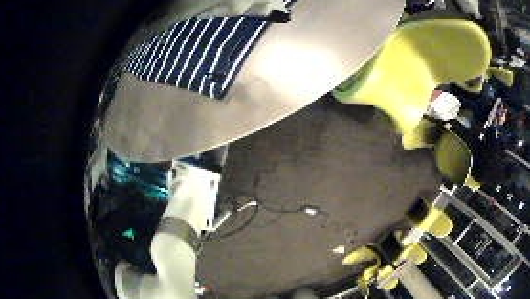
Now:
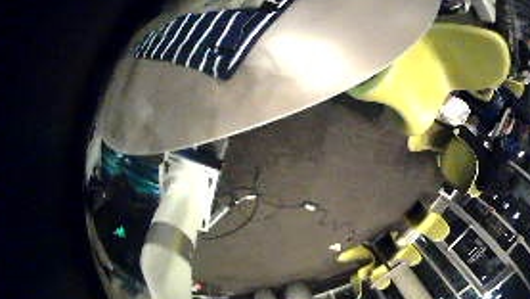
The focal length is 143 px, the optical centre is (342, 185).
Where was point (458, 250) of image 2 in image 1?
[463, 245]
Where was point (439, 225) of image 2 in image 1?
[441, 221]
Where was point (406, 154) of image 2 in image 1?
[403, 153]
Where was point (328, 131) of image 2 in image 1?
[322, 135]
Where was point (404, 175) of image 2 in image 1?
[403, 174]
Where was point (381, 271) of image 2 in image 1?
[387, 271]
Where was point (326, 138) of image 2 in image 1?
[321, 143]
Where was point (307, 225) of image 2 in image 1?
[309, 229]
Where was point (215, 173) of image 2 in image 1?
[216, 176]
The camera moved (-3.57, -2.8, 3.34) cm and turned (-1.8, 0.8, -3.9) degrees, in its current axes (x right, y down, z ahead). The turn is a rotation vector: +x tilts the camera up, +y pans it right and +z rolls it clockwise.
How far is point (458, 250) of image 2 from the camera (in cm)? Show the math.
Match in image 1: (463, 245)
Lens distortion: too large to triangulate
Depth by eye ≈ 410.9 cm
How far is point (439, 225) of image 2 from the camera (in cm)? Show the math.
Match in image 1: (441, 221)
Lens distortion: too large to triangulate
Depth by eye ≈ 232.3 cm
